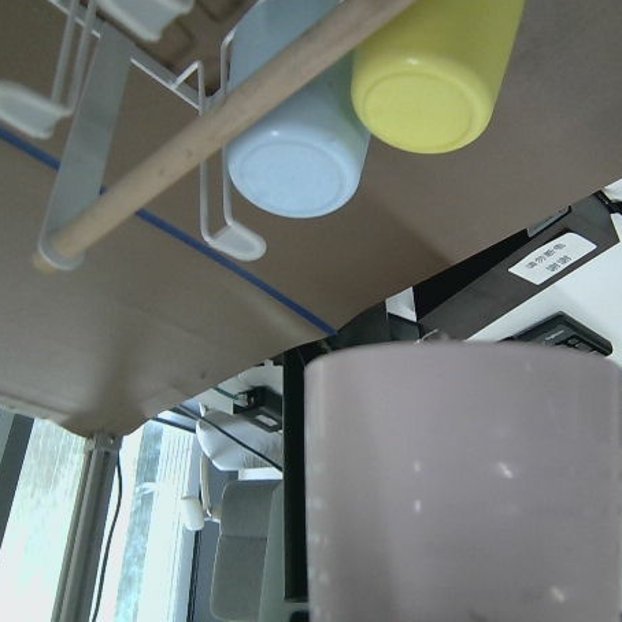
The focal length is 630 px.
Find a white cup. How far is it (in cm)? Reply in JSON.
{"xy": [466, 461], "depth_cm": 10.1}
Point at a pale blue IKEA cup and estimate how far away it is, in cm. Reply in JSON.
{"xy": [296, 163], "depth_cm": 26.5}
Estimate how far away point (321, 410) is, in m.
0.117
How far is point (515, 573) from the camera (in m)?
0.099
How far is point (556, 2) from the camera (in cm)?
38.7
